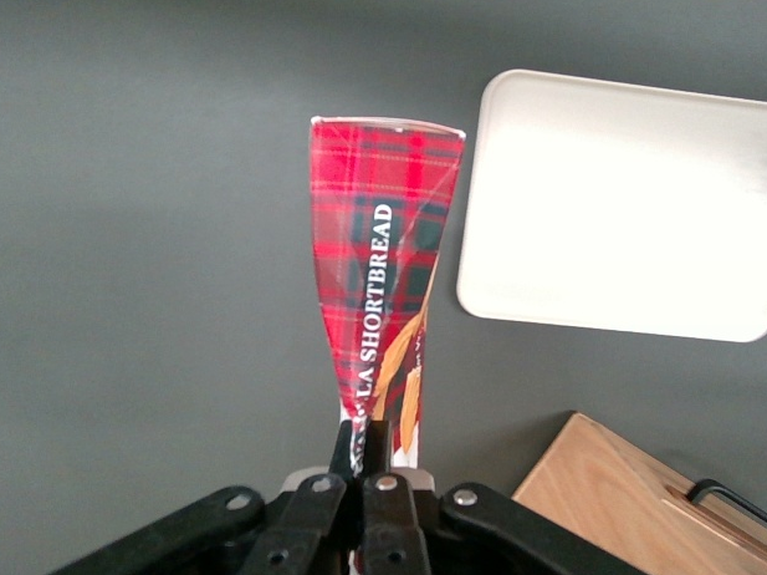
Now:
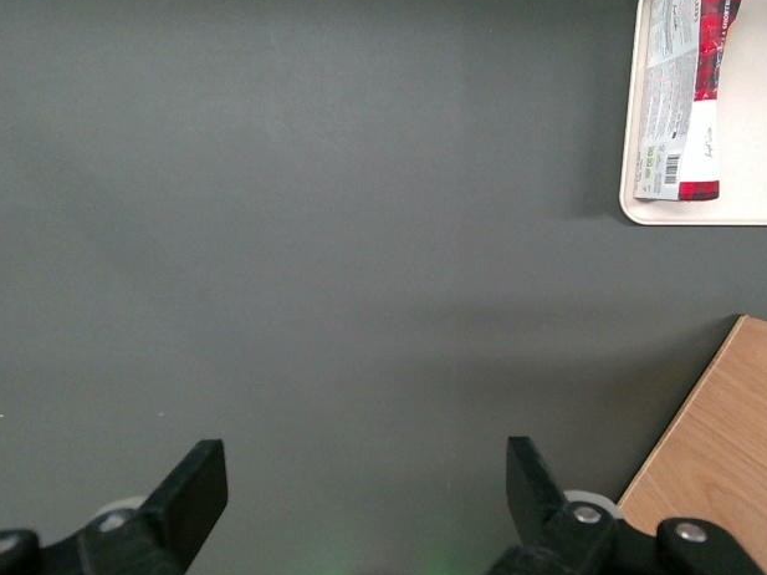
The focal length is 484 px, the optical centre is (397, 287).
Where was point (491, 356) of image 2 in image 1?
[322, 433]
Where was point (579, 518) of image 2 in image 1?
on the gripper
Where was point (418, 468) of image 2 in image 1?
hidden
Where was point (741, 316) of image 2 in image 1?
[574, 413]
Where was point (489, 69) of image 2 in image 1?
hidden
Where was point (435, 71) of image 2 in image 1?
[272, 141]
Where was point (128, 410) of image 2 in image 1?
out of view
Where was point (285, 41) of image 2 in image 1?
[111, 92]
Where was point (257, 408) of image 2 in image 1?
[73, 467]
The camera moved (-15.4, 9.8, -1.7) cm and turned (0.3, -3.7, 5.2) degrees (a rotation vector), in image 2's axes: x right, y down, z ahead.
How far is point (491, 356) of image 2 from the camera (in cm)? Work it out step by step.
Same point in image 1: (322, 433)
Lens distortion: small
With the camera's turn undone = (322, 433) rotated by (-0.3, 3.7, -5.2) degrees = (367, 439)
Parallax in x = 367 - 491 = -124 px
Pixels from centre = 367 - 397 = -30 px
Depth = (focal length * move right - pixels from centre * move ahead) / parallax = (484 * (-15.4) - (-30) * (-1.7)) / (-124) = (-7453.6 - 51) / (-124) = -7504.6 / (-124) = 60.5 cm
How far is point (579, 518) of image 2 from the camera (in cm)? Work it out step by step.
Same point in image 1: it moves with the camera, so can't triangulate
Depth ~ 10.2 cm
